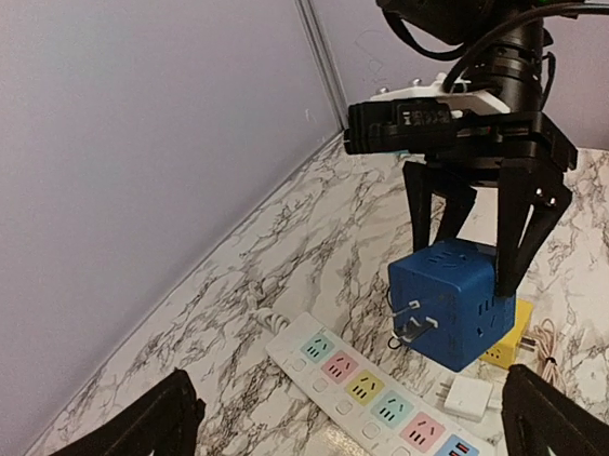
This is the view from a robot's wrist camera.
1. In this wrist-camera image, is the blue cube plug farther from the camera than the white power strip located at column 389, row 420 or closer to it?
Closer
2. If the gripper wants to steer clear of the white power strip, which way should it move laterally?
Left
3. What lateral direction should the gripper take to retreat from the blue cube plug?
Left
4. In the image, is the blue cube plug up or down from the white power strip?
Up
